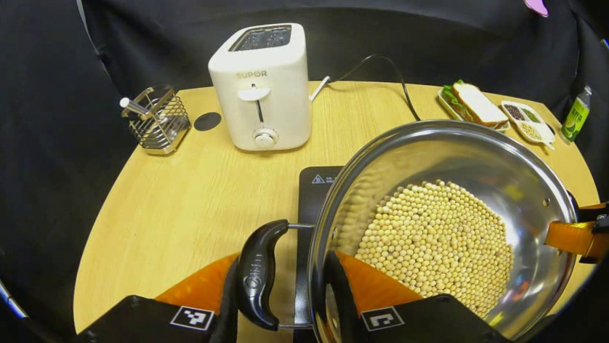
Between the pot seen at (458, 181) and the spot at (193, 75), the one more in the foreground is the pot seen at (458, 181).
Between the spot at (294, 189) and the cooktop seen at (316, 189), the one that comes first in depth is the cooktop seen at (316, 189).
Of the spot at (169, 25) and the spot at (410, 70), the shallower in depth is the spot at (169, 25).
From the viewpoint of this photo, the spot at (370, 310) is 7.3 cm away.
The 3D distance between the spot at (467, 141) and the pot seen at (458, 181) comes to 5.1 cm.
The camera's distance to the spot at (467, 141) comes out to 17.9 cm.
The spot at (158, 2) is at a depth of 30.7 cm.
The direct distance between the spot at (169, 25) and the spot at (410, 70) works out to 60.5 cm.
